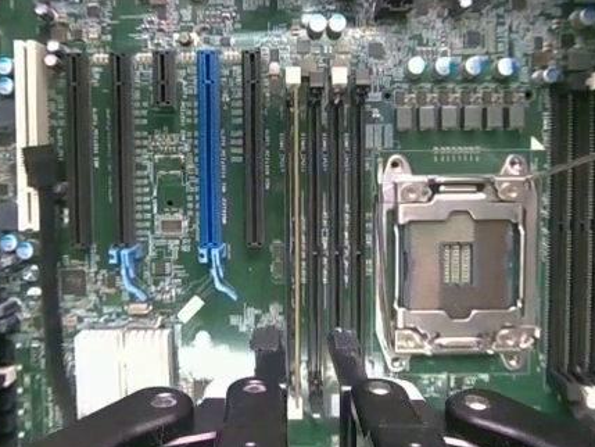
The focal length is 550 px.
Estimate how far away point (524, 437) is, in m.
0.088
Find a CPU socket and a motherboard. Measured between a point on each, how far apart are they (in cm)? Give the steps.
CPU socket: at (456, 250), depth ≈ 25.7 cm
Motherboard: at (305, 146), depth ≈ 25.7 cm
Gap in the image plane ≈ 8.7 cm
Depth gap = 25.7 - 25.7 = 0.0 cm
Distance = sqrt(gap in the image plane^2 + depth gap^2) = sqrt(8.7^2 + 0.0^2) = 8.7 cm
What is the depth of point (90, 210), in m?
0.260
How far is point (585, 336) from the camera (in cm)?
25.9
